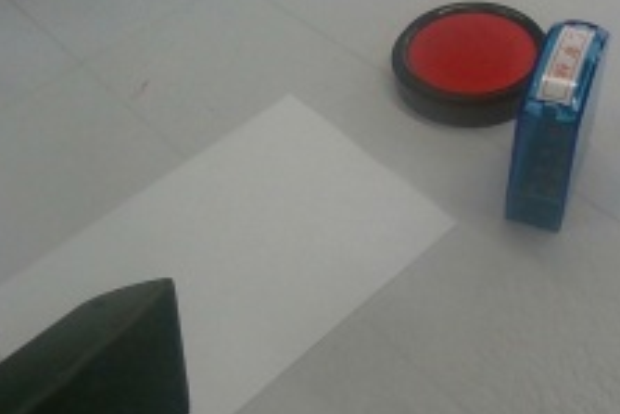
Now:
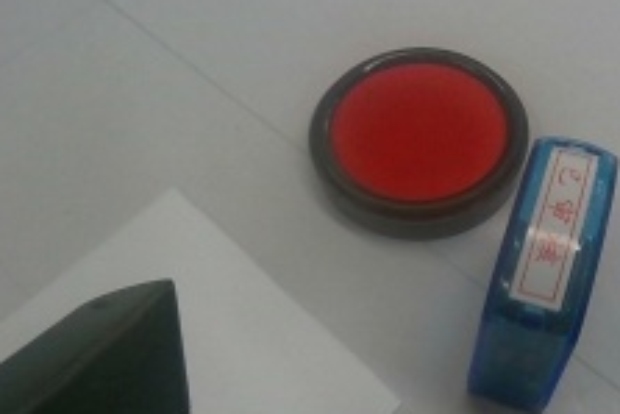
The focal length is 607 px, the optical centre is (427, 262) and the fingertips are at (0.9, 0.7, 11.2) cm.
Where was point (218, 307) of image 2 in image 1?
[323, 166]
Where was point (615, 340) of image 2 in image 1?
[613, 189]
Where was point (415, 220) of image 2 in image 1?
[468, 107]
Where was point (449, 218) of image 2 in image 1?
[493, 106]
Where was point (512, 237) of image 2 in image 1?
[537, 72]
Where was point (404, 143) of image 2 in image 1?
[460, 60]
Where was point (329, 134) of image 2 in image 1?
[406, 55]
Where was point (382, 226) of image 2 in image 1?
[443, 115]
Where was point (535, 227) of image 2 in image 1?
[552, 59]
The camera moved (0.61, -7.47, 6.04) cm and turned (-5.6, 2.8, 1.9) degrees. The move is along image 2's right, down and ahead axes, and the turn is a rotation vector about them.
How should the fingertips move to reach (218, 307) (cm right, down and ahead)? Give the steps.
Same point in image 1: (323, 166)
Lens distortion: small
With the camera's turn undone = (323, 166) rotated by (5.6, -2.8, -1.9) degrees = (285, 107)
Parallax in y = 107 - 307 = -200 px
Pixels from centre = 107 - 262 = -155 px
Depth = (focal length * move down - pixels from centre * move ahead) / parallax = (607 * (-7.47) - (-155) * 6.04) / (-200) = (-4534.29 - (-936.2)) / (-200) = -3598.09 / (-200) = 18.0 cm
Right of the camera = (x - centre x) * depth / focal length = (218 - 427) * 18.0 / 607 = -6.2 cm
Down from the camera = (y - centre y) * depth / focal length = (307 - 262) * 18.0 / 607 = 1.3 cm
Offset = (right, down, depth) - fingertips = (-6.2, 1.3, 18.0) - (0.9, 0.7, 11.2) = (-7.1, 0.6, 6.8) cm
Between the fingers? no
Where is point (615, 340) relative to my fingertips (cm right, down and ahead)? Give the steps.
Same point in image 1: (613, 189)
Lens distortion: small
With the camera's turn undone = (613, 189) rotated by (5.6, -2.8, -1.9) degrees = (580, 124)
Parallax in y = 124 - 340 = -216 px
Pixels from centre = 124 - 262 = -138 px
Depth = (focal length * move down - pixels from centre * move ahead) / parallax = (607 * (-7.47) - (-138) * 6.04) / (-216) = (-4534.29 - (-833.52)) / (-216) = -3700.77 / (-216) = 17.1 cm
Right of the camera = (x - centre x) * depth / focal length = (615 - 427) * 17.1 / 607 = 5.3 cm
Down from the camera = (y - centre y) * depth / focal length = (340 - 262) * 17.1 / 607 = 2.2 cm
Offset = (right, down, depth) - fingertips = (5.3, 2.2, 17.1) - (0.9, 0.7, 11.2) = (4.4, 1.5, 5.9) cm
Between the fingers? no
